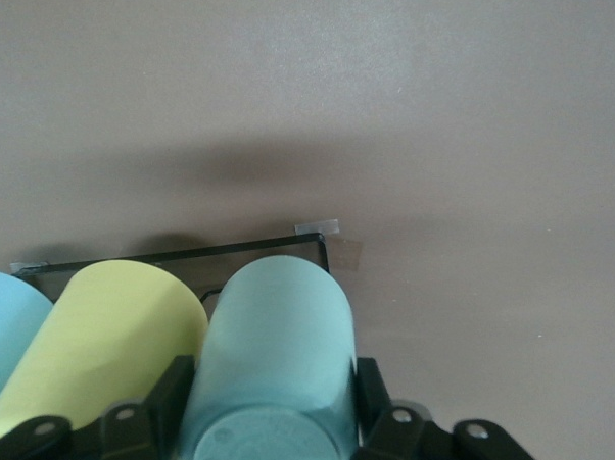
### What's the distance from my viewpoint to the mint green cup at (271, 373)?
roughly 0.124 meters

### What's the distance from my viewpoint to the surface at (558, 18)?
roughly 0.240 meters

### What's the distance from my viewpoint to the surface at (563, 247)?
roughly 0.286 meters

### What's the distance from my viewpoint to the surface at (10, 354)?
roughly 0.177 meters

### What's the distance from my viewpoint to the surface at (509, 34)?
roughly 0.243 meters

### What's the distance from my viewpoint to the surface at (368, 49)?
roughly 0.244 meters

